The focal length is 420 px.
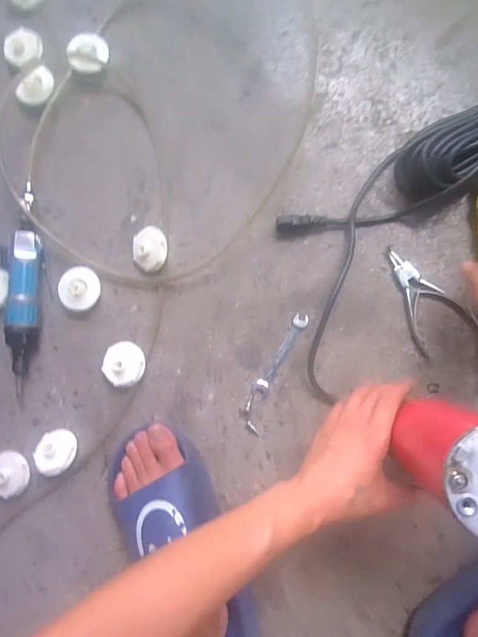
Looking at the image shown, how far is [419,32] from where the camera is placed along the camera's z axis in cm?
54.8

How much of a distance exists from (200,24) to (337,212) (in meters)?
0.336

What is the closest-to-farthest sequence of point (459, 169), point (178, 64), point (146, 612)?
point (146, 612) → point (459, 169) → point (178, 64)

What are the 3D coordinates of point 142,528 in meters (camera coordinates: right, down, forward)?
(-0.105, 0.230, 0.456)

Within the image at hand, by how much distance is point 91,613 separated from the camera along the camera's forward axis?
10.30 inches

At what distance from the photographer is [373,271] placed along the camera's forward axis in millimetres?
522

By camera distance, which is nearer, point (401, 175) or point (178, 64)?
point (401, 175)

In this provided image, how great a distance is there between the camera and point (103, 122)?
0.590 metres

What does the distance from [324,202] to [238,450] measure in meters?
0.335

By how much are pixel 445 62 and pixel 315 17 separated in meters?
0.184

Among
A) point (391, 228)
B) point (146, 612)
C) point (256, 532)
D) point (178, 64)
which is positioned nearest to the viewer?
point (146, 612)

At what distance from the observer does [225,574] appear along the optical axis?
30.6 centimetres

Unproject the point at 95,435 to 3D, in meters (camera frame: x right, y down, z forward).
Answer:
(-0.185, 0.151, 0.537)

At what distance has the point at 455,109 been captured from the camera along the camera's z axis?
0.533 meters

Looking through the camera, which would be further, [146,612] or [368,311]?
[368,311]

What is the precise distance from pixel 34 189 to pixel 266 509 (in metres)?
0.512

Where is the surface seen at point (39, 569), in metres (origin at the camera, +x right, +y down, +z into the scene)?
(-0.256, 0.323, 0.536)

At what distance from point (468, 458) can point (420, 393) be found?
0.797 ft

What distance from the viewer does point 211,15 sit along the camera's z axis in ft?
1.912

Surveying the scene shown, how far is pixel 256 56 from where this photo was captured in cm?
57.0

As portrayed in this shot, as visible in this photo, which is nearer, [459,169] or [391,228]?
[459,169]

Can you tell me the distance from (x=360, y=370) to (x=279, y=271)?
162 mm

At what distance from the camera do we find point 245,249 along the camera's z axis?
546 millimetres
